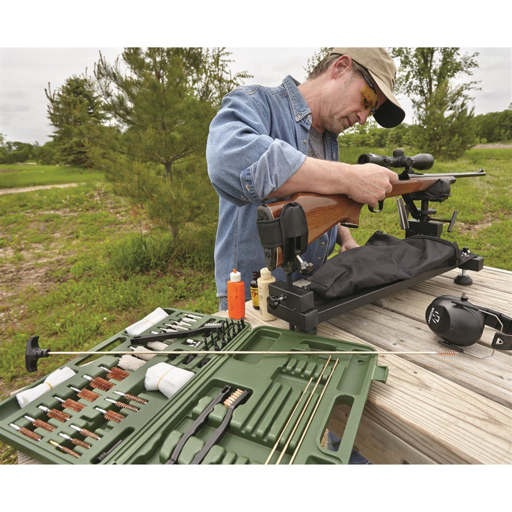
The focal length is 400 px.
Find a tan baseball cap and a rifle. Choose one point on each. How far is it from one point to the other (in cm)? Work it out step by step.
Tan baseball cap: pixel (381, 79), depth ≈ 138.9 cm
Rifle: pixel (345, 211), depth ≈ 118.2 cm
Offset in the image plane ≈ 50.6 cm
Depth offset = 138.9 - 118.2 = 20.7 cm
Straight-line distance = √(offset in the image plane² + depth offset²) = √(50.6² + 20.7²) = 54.7 cm
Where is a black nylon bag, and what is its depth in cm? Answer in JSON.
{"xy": [382, 263], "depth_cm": 121.1}
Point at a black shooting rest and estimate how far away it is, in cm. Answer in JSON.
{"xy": [325, 309], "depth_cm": 105.2}
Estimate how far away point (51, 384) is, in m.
0.921
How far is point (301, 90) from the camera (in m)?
1.492
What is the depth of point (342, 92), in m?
1.399
